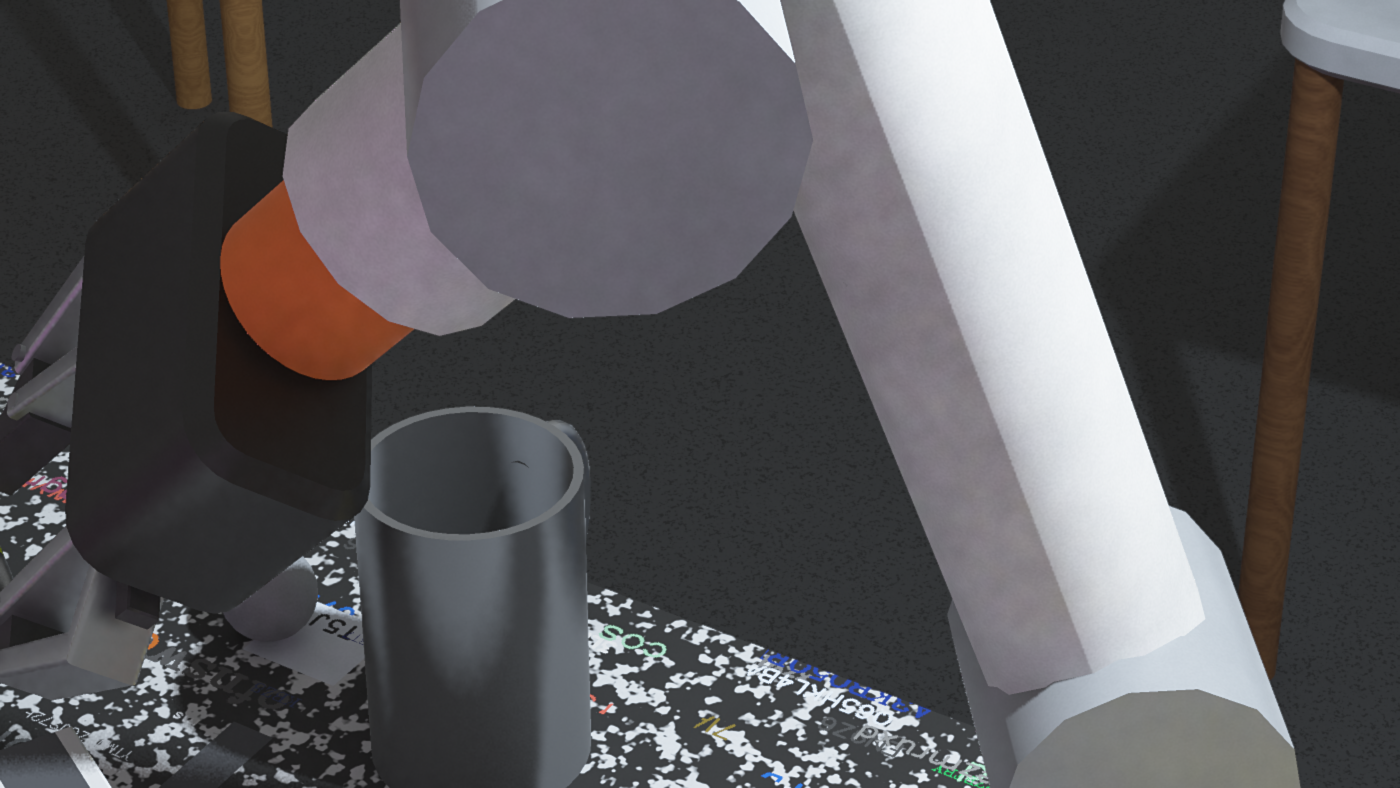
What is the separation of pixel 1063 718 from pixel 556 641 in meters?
0.207

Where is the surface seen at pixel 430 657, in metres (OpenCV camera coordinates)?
(-0.080, 0.079, 1.013)

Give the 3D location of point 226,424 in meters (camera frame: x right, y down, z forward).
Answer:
(-0.103, 0.007, 0.742)

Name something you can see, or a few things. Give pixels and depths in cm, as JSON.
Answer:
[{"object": "mug", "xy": [476, 602], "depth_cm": 100.0}]

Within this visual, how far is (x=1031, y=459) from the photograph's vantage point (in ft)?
2.743

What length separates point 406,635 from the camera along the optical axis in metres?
1.013

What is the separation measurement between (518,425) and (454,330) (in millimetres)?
300

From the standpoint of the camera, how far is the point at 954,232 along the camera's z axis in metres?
0.798

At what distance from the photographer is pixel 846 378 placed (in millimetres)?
2399

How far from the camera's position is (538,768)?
1.042m

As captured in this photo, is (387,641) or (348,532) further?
(348,532)

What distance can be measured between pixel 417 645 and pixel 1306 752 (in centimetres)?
114.8

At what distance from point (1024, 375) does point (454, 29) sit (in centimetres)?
21.8

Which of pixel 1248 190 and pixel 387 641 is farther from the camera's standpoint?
pixel 1248 190

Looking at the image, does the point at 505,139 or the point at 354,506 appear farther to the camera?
the point at 354,506

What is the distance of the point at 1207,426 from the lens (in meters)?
2.348

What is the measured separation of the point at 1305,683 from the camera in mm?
2114

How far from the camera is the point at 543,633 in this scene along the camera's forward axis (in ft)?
3.334
